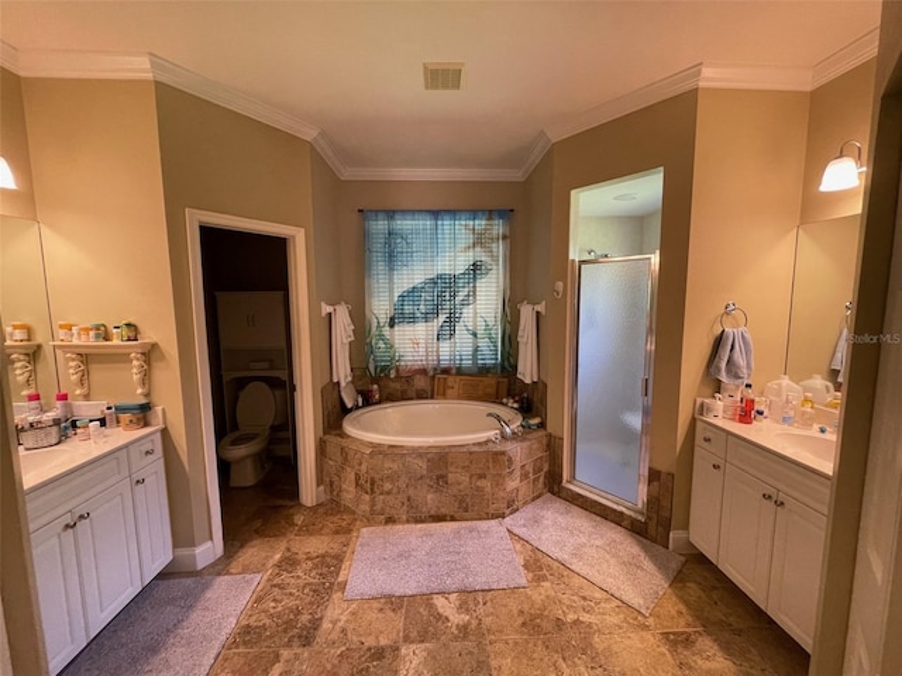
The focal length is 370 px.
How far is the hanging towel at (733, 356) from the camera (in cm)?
210.9
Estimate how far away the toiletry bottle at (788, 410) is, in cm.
203.5
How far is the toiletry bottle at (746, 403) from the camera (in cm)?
205.1
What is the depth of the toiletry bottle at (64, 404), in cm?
191.5
